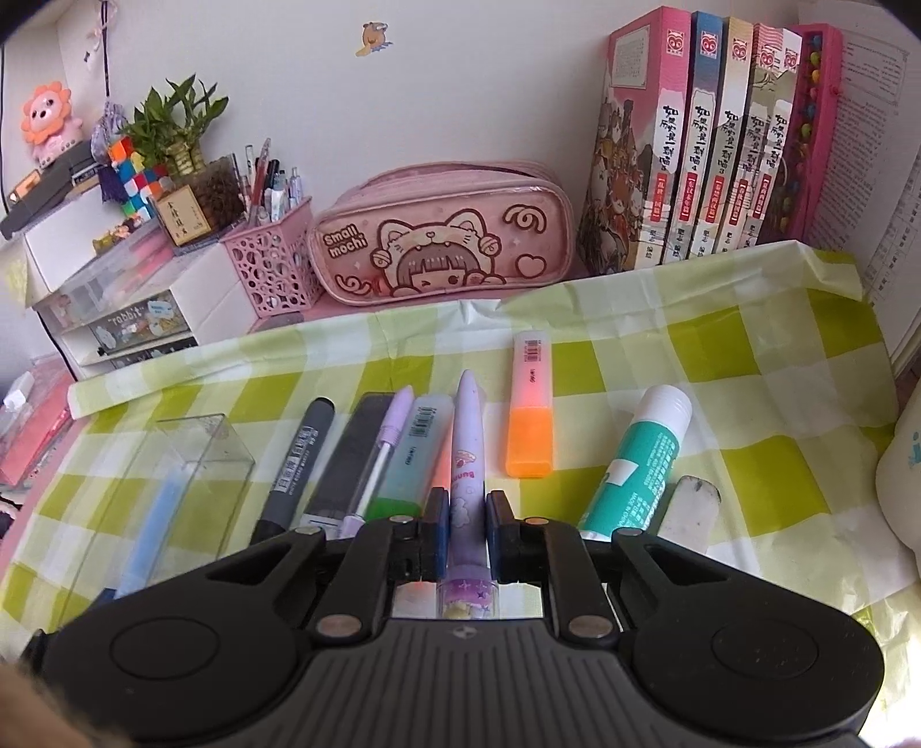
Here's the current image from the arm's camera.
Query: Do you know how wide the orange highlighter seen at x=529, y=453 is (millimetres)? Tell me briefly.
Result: My estimate is 23 millimeters.
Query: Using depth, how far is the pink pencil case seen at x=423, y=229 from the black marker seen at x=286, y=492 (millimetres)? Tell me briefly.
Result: Best guess: 216 millimeters.
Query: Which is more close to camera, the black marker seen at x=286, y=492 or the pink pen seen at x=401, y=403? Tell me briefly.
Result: The black marker.
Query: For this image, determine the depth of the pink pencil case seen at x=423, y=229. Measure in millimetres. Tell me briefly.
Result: That's 312 millimeters.
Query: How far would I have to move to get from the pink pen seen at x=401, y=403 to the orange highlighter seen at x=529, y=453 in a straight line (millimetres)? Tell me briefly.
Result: I'd say 83 millimeters.
